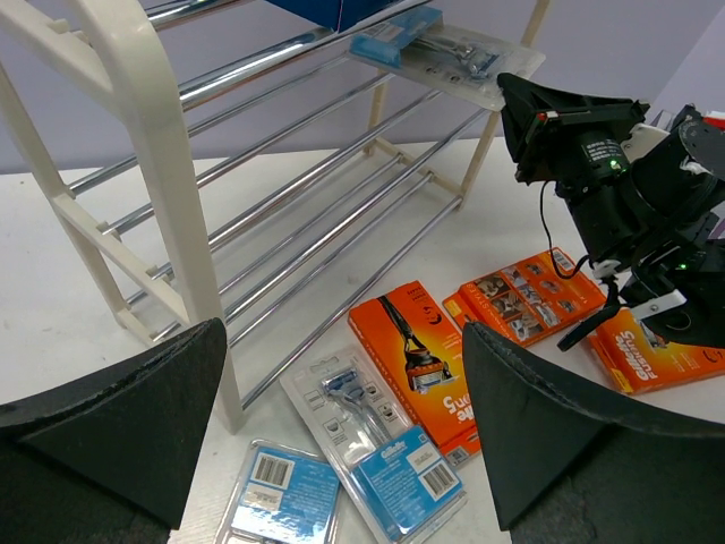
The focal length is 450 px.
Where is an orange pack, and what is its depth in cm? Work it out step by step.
Pixel: (522, 300)
Edges: (511, 266), (540, 339)
Size in pixels = √((540 − 511)² + (339 − 266)²) = 79 px
True size ≈ 10.2 cm
Distance from the camera = focal length × true size / size in pixels = 450 × 10.2 / 79 = 58.1 cm
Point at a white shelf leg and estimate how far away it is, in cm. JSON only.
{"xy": [125, 39], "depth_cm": 14.1}
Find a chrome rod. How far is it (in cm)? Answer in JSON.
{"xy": [300, 350], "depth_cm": 49.4}
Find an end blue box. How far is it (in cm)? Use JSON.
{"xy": [329, 17], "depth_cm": 20.1}
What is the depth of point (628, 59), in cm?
74.7
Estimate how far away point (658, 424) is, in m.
0.07
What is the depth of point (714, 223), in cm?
30.4
